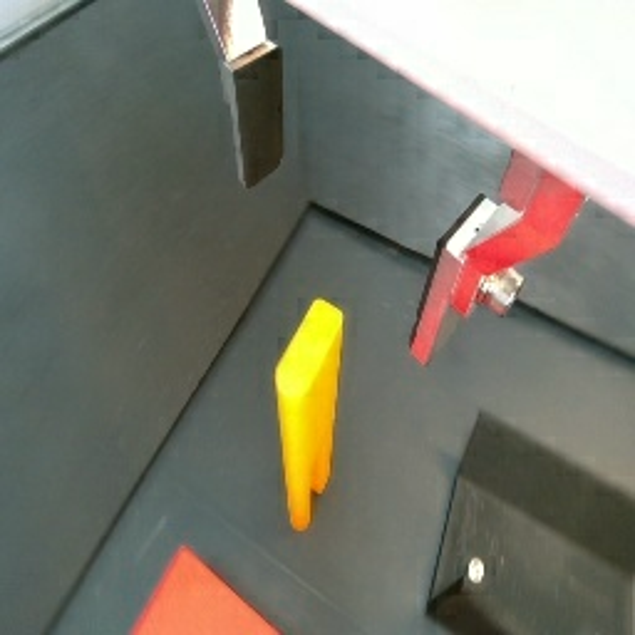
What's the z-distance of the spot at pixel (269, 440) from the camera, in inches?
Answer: Approximately 12.0 inches.
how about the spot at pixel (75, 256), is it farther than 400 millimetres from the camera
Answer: nope
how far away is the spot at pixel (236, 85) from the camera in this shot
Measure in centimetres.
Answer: 11.7 centimetres or so.
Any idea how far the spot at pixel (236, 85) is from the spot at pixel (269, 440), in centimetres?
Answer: Approximately 22.6 centimetres.
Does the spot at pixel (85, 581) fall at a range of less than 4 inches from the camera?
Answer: nope
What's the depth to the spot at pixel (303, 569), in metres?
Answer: It's 0.265 metres away.
